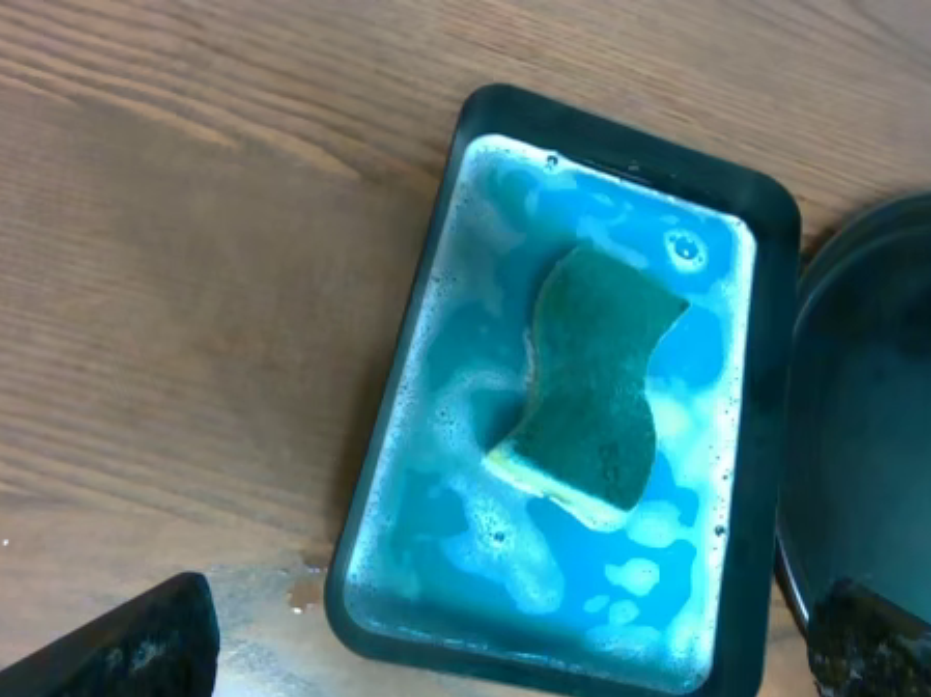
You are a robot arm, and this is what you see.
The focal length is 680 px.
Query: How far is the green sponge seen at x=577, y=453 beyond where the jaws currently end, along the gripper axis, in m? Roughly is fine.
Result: 0.18 meters.
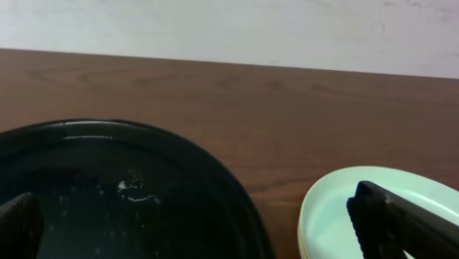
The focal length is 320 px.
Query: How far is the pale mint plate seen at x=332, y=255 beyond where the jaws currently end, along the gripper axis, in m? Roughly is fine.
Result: 0.11 meters.
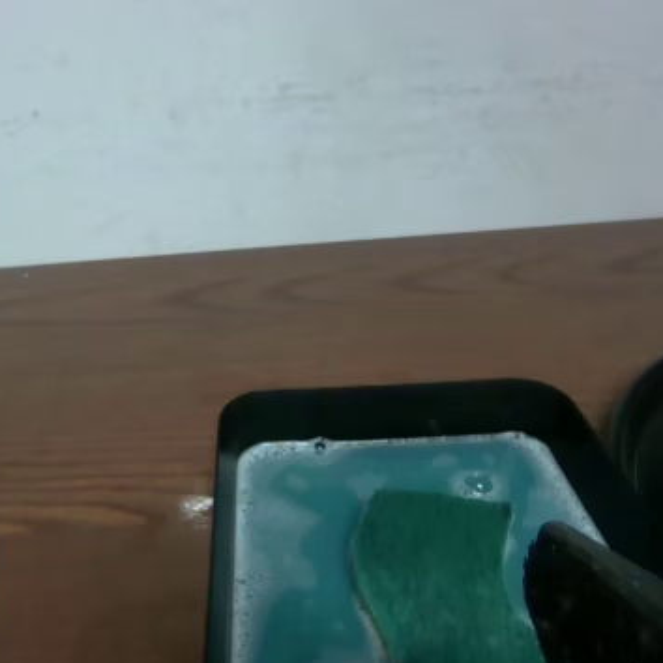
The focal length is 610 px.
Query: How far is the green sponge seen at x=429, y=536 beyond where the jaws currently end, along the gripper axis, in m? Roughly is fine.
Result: 0.13 meters.
